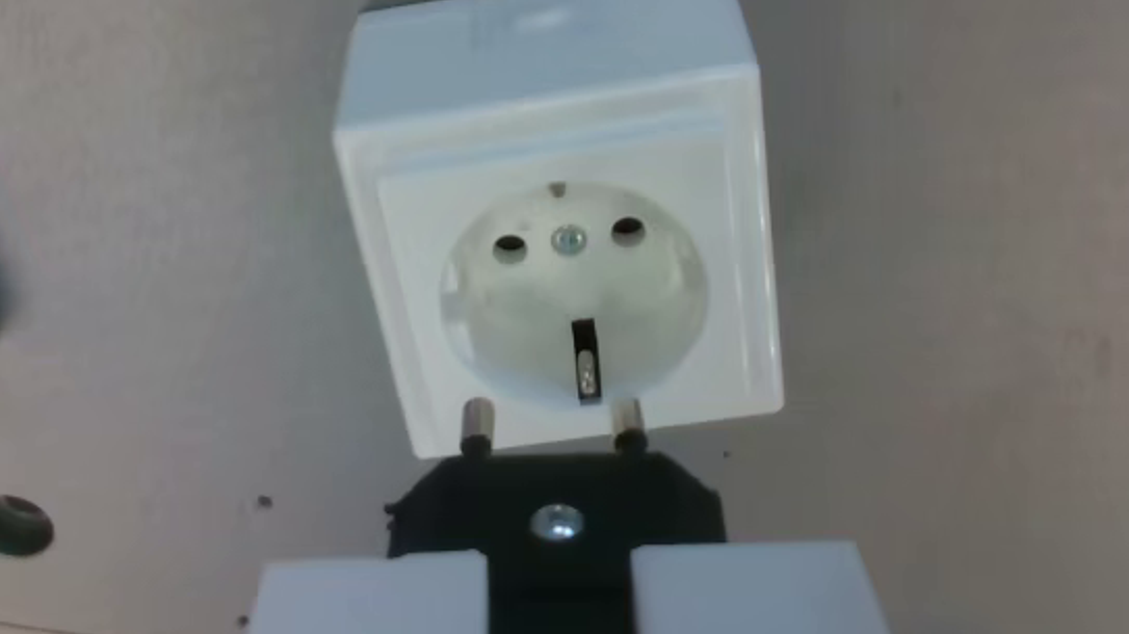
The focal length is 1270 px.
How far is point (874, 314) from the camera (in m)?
0.244
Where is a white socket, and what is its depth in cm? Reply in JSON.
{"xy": [549, 146], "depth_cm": 17.6}
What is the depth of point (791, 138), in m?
0.225
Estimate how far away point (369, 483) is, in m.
0.266
